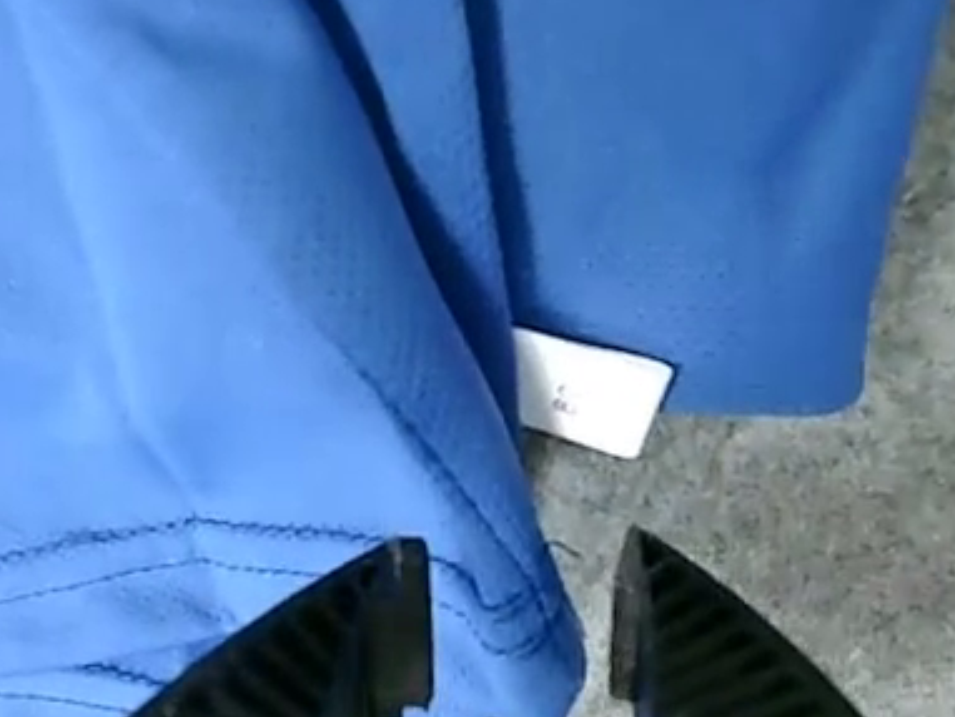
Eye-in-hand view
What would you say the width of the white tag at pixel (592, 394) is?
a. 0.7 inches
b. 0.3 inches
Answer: a.
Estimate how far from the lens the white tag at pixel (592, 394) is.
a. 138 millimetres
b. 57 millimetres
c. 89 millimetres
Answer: a.
